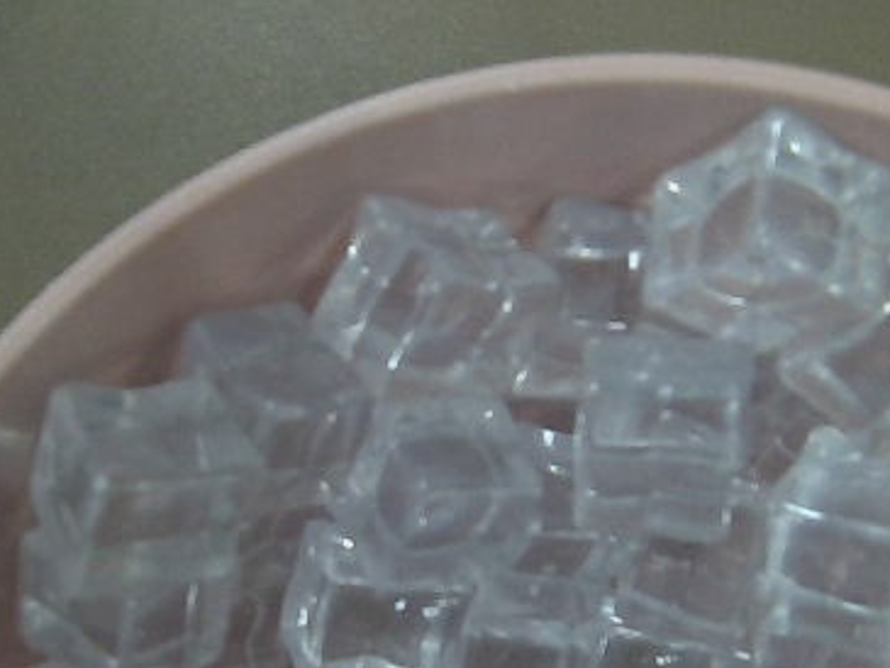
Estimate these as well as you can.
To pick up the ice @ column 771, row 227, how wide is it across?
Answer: around 2.9cm
